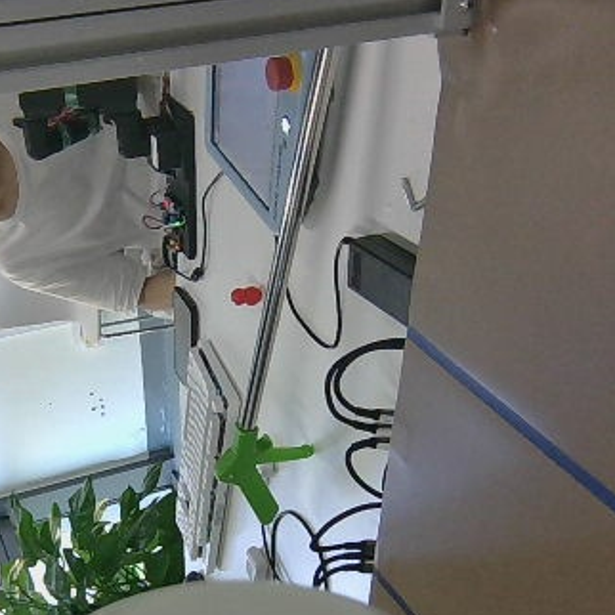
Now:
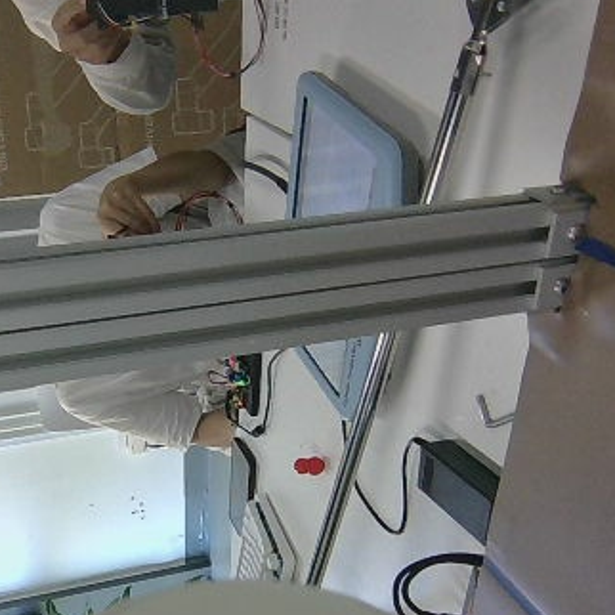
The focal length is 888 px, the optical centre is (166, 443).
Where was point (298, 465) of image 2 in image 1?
[235, 295]
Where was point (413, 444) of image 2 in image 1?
[342, 245]
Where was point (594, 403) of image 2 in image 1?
[505, 129]
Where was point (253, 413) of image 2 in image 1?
[190, 256]
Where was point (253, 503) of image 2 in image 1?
[195, 349]
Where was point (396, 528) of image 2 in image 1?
[331, 342]
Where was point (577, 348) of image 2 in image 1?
[487, 73]
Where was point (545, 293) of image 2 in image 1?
[451, 11]
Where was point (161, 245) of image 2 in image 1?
out of view
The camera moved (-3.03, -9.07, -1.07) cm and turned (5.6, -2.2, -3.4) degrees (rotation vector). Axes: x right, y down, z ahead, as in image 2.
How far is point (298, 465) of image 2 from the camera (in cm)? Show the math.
Same point in image 1: (235, 295)
Lens distortion: small
Without the rotation = (235, 295) rotated by (-5.6, 2.2, 3.4) degrees = (275, 388)
Parallax in y = 388 - 465 = -77 px
Pixels from centre = 388 - 443 = -55 px
Depth = (focal length · move down - pixels from centre · move ahead) / parallax = (888 · (-9.07) - (-55) · (-1.07)) / (-77) = (-8054.16 - 58.85) / (-77) = -8113.01 / (-77) = 105.4 cm
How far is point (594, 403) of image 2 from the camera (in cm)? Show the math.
Same point in image 1: (505, 129)
Lens distortion: small
Without the rotation = (505, 129) rotated by (-5.6, 2.2, 3.4) degrees = (550, 241)
Parallax in y = 241 - 403 = -162 px
Pixels from centre = 241 - 443 = -202 px
Depth = (focal length · move down - pixels from centre · move ahead) / parallax = (888 · (-9.07) - (-202) · (-1.07)) / (-162) = (-8054.16 - 216.14) / (-162) = -8270.3 / (-162) = 51.1 cm
